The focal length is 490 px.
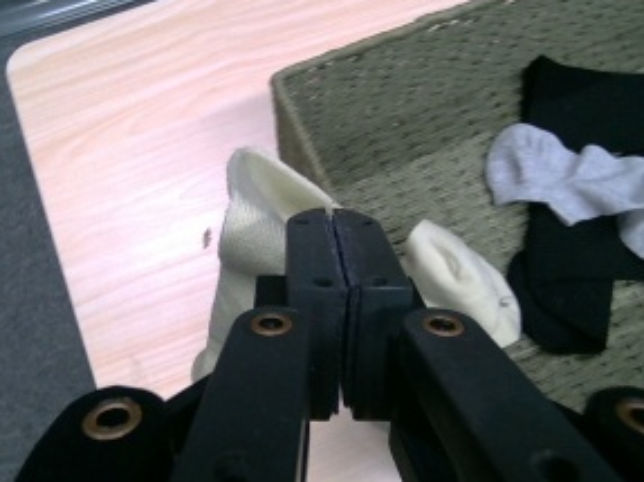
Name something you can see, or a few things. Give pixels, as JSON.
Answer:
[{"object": "cream sock", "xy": [254, 236]}]

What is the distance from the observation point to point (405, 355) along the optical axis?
7.8 centimetres

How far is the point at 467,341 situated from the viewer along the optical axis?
2.93 inches

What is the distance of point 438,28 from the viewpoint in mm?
304

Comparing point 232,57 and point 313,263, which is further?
point 232,57

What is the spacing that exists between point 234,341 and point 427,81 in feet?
1.08

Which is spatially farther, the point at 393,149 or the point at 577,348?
the point at 393,149

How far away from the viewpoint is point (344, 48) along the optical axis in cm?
28.7

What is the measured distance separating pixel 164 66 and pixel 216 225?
0.15 m

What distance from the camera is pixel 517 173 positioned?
374mm

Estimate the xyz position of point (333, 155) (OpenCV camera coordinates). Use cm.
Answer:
(0.8, -6.7, 38.9)

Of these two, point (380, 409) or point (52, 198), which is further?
point (52, 198)

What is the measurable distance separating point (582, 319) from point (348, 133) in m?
0.22

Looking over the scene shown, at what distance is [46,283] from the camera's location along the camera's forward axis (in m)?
0.98

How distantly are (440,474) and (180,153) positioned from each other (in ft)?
1.18

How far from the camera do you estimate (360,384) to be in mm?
88

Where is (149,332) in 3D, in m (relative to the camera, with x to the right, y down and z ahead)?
(-0.128, 0.068, 0.353)

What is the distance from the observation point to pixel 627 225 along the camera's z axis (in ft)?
1.21
